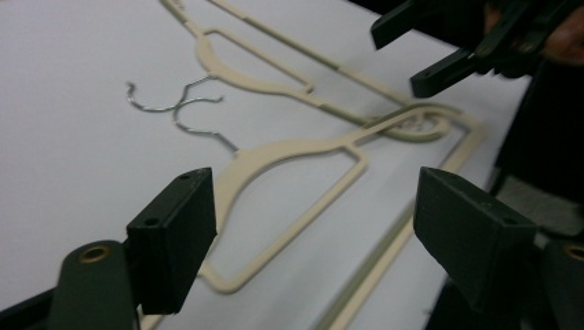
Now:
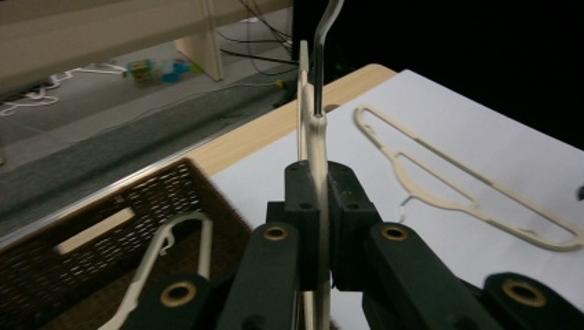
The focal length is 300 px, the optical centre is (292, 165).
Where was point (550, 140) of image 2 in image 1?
[415, 35]
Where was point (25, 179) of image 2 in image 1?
out of view
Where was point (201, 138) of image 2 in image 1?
hidden
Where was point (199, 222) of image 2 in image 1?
out of view
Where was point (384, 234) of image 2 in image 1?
on the gripper
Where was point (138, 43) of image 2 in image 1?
out of view
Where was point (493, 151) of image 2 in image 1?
[347, 38]
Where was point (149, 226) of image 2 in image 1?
out of view
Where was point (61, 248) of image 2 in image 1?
out of view
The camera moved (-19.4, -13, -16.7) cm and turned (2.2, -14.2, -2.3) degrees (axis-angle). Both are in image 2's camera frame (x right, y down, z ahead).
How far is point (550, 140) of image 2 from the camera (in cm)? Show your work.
In image 1: (415, 35)
Lens distortion: small
Corrected for the turn = (415, 35) rotated by (-2.2, 14.2, 2.3) degrees = (517, 37)
Disparity in y = 37 - 140 = -103 px
Pixels from centre = 37 - 165 = -128 px
Depth = (focal length * move down - pixels from centre * move ahead) / disparity = (300 * (-13) - (-128) * (-16.7)) / (-103) = (-3900 - 2137.6) / (-103) = -6037.6 / (-103) = 58.6 cm
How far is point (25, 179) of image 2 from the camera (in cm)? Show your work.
In image 1: out of view, so can't triangulate
Depth by eye ≈ 135.5 cm
